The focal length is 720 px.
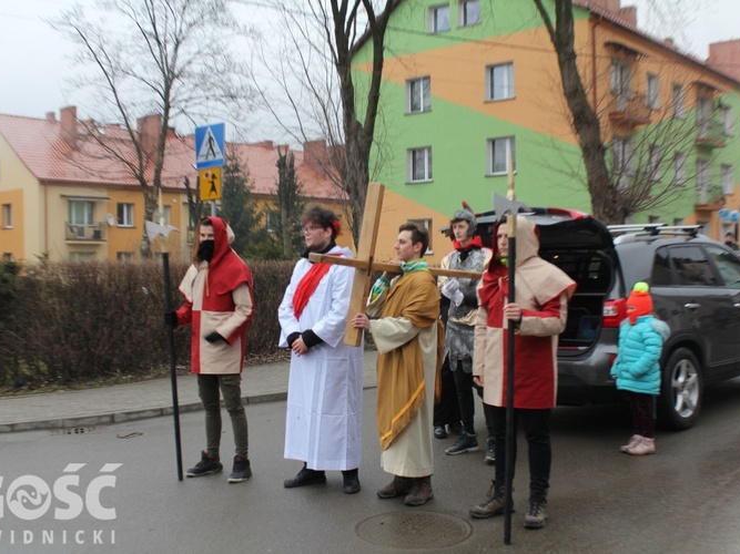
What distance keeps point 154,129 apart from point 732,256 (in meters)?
29.1

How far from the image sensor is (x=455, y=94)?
30.4 meters

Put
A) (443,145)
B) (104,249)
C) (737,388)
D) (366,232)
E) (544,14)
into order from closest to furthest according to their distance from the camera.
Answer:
(366,232)
(737,388)
(544,14)
(443,145)
(104,249)

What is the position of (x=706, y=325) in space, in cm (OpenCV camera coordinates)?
(333, 48, 711)

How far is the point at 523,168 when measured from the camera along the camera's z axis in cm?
2853

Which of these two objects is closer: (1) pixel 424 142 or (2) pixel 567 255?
(2) pixel 567 255

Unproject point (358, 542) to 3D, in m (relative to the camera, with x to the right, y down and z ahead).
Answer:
(-0.07, 1.62, 4.39)

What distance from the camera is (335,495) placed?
209 inches

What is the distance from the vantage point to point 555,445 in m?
6.59

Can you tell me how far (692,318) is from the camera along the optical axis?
6.95 metres

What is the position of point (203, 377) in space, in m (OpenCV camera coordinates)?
(-1.34, 0.81, 5.78)

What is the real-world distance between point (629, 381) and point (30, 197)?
147ft

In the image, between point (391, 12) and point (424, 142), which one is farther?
point (424, 142)

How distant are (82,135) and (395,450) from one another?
1235 inches

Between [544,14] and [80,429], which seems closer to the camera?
[80,429]

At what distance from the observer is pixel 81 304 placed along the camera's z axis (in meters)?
10.2

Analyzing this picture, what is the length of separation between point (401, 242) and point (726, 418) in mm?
4531

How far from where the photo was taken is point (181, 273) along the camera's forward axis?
37.6 ft

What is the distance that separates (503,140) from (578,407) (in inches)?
886

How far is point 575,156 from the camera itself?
2679 cm

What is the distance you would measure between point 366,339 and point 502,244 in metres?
9.69

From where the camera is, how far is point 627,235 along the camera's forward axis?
23.1 ft

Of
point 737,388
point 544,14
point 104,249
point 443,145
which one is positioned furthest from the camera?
point 104,249
